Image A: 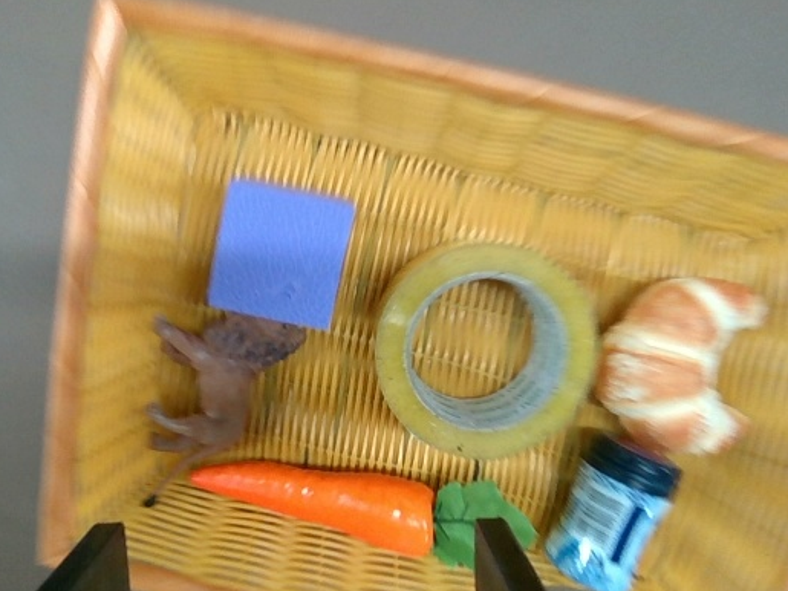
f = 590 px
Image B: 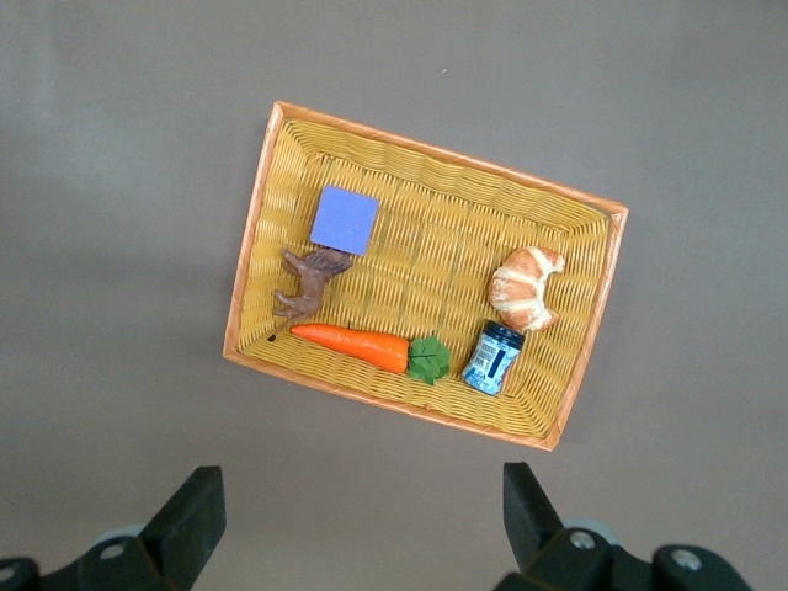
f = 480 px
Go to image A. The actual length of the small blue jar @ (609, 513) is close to 8 cm.
